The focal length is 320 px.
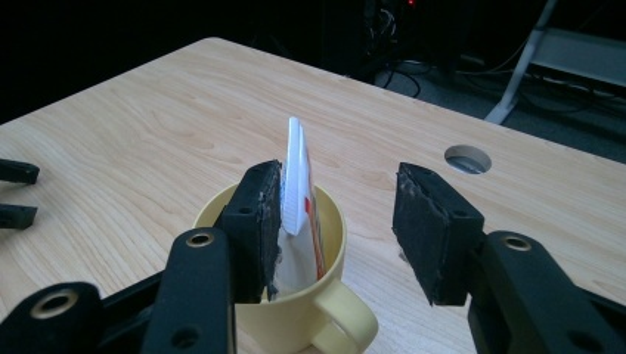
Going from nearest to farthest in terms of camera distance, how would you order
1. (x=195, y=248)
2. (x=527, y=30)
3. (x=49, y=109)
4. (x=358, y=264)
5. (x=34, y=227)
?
(x=195, y=248), (x=358, y=264), (x=34, y=227), (x=49, y=109), (x=527, y=30)

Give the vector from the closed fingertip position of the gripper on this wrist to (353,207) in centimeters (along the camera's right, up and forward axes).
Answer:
(3.1, -2.3, 20.2)

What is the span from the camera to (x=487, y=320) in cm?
6.7

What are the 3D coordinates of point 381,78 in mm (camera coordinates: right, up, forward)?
(381, 539, 1763)

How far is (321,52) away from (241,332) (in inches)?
53.73

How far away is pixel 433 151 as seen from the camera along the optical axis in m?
0.367

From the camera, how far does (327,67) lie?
4.843 ft

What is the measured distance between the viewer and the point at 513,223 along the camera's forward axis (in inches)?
11.53

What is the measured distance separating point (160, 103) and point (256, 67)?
166mm

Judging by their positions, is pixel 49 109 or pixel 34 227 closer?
pixel 34 227

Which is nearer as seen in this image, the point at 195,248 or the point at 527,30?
the point at 195,248

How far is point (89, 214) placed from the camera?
0.324m

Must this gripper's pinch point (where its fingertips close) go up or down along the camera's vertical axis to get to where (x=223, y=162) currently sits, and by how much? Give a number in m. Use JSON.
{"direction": "up", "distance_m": 0.022}

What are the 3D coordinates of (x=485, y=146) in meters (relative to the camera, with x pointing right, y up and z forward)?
(0.199, 0.035, 0.369)

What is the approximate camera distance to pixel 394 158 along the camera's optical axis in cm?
36.2

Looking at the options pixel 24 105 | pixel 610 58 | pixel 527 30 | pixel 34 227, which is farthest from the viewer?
pixel 527 30

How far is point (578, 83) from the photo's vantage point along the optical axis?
1555 millimetres

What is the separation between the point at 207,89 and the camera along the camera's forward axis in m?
0.495

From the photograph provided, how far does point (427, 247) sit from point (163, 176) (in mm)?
340

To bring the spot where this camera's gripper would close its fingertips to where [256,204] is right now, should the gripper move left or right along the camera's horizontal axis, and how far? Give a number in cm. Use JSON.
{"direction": "left", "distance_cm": 2.2}

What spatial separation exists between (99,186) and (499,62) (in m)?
1.879

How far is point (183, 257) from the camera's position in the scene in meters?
0.064

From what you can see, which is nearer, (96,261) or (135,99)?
(96,261)

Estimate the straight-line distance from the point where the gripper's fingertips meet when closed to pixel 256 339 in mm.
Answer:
155

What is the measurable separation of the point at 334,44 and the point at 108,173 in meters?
1.239

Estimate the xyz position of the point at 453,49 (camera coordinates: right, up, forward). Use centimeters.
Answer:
(61.2, 55.1, 137.9)

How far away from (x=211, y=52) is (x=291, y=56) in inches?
38.44
